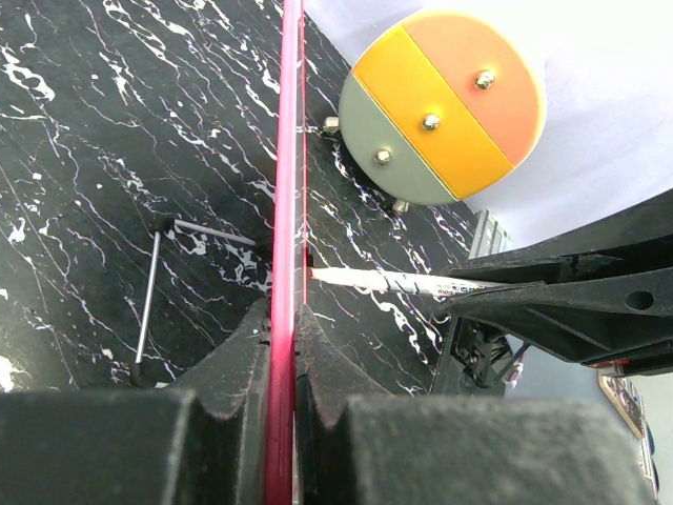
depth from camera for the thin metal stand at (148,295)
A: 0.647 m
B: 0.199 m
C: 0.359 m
C
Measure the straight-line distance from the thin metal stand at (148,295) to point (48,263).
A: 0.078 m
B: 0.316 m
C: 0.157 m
A
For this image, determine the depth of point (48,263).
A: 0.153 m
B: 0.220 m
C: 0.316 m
C
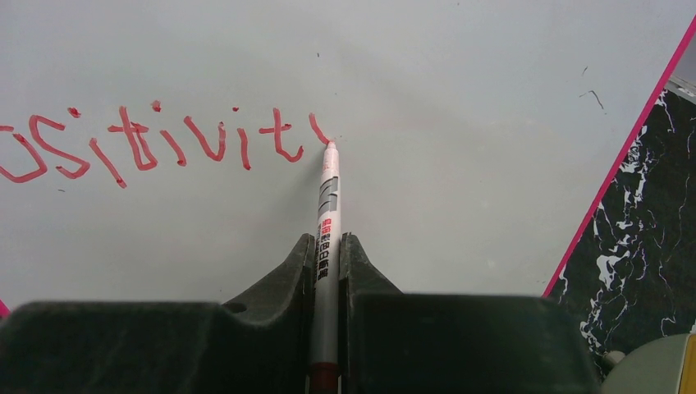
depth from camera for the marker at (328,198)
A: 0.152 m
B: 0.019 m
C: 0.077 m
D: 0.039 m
A
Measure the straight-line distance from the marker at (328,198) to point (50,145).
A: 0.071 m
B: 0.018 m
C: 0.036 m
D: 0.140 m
D
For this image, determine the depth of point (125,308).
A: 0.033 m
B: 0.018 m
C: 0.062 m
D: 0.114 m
A
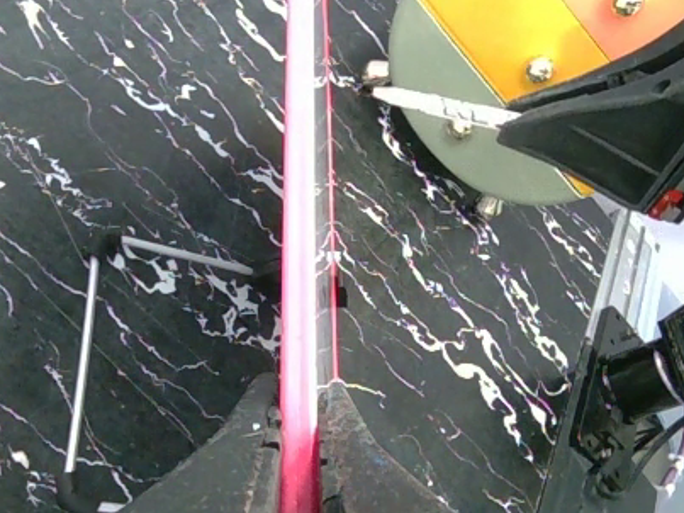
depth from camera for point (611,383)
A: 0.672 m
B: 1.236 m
A
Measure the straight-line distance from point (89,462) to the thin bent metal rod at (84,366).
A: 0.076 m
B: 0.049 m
B
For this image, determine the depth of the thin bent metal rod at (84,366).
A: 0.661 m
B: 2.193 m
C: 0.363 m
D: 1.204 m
C
